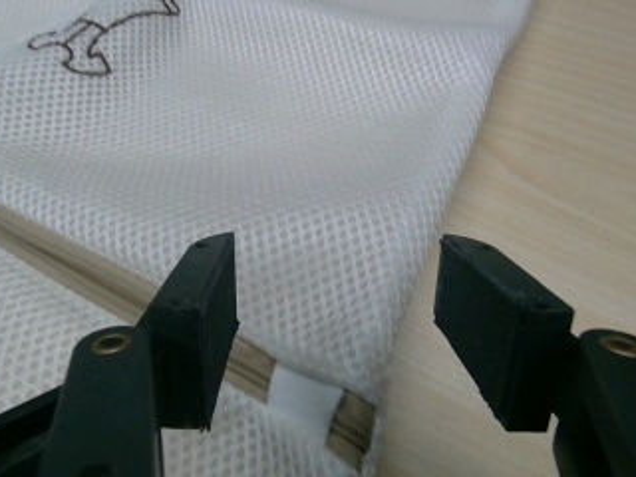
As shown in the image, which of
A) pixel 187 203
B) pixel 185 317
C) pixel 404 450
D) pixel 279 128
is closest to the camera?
pixel 185 317

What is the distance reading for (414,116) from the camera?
0.20 m

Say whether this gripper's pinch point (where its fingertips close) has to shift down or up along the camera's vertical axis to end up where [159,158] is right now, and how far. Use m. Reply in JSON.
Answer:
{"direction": "up", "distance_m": 0.040}

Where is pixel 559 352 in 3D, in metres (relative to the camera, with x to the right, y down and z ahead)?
(0.040, 0.019, 0.072)

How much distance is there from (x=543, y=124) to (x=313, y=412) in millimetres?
178

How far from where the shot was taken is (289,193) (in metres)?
0.17

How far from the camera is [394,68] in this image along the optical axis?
20.9cm

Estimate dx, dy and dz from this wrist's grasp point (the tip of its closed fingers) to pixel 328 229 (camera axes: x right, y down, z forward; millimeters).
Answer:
(0, -10, 45)

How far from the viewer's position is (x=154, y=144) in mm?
183

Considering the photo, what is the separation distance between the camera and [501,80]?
231 mm

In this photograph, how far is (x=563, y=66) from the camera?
240 millimetres

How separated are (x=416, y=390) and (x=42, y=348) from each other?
123mm

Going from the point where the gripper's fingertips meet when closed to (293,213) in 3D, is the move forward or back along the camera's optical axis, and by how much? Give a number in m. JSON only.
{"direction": "forward", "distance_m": 0.050}

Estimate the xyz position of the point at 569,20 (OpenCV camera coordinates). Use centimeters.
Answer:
(15.0, -13.0, 26.2)

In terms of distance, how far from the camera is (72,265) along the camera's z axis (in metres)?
0.15

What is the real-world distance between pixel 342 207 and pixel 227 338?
0.298 feet

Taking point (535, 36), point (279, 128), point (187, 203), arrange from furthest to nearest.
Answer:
point (535, 36)
point (279, 128)
point (187, 203)

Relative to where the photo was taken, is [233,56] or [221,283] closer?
[221,283]

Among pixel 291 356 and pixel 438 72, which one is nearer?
pixel 291 356

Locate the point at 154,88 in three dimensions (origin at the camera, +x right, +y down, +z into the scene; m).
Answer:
(-0.078, -0.071, 0.201)

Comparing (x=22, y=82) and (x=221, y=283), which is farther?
(x=22, y=82)

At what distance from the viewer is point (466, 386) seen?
146 millimetres

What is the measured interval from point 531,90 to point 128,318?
22.1 cm

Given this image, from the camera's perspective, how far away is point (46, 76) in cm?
18.7

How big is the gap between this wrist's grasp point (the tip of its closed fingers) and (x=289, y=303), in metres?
0.04

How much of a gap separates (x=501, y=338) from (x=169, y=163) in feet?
0.48

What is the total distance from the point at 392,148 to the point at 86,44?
15.1 cm
